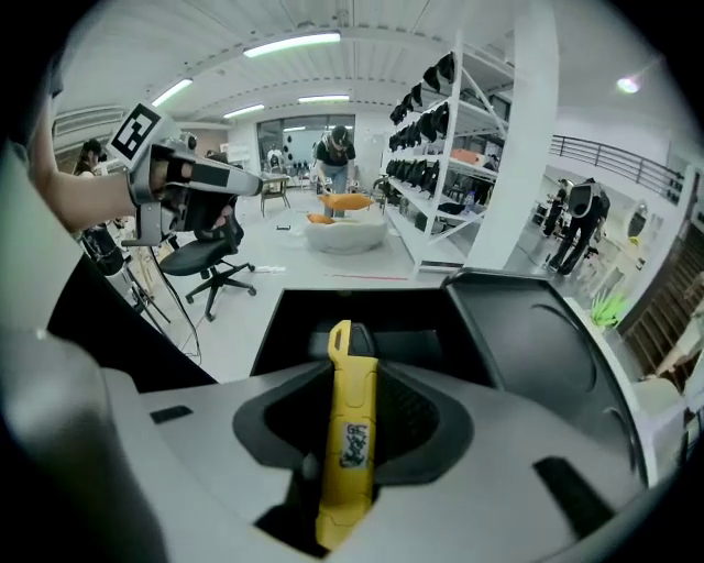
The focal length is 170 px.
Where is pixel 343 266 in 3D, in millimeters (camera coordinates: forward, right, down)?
(1692, -126, -152)

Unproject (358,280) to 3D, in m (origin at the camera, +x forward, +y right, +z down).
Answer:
(1.524, 0.019, -0.005)

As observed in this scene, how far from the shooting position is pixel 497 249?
43.46 inches

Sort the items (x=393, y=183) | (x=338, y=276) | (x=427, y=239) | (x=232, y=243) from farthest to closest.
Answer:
(x=393, y=183), (x=338, y=276), (x=427, y=239), (x=232, y=243)

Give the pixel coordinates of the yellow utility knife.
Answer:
[347, 441]

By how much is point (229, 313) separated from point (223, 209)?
51.48 inches

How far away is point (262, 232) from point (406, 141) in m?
2.32

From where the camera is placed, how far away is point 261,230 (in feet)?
7.73

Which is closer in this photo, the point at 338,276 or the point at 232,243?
the point at 232,243

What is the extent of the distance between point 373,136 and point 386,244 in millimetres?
4933

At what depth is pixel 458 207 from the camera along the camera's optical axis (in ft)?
4.07

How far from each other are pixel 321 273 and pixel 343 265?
0.25 meters

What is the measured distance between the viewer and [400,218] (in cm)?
251.1

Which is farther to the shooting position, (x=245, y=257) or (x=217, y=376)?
(x=245, y=257)

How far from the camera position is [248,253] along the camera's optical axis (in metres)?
1.83

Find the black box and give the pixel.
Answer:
(314, 320)

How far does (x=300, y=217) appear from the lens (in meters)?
2.78

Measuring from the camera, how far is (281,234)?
2237 millimetres

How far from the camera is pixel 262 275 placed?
151.9cm
